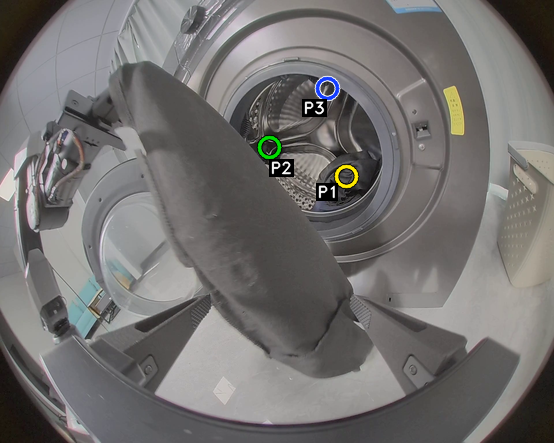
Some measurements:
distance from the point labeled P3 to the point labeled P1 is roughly 0.28 metres
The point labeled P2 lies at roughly 0.55 metres from the camera.
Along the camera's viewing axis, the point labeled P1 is 0.32 metres out.
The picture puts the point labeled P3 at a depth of 0.33 metres.
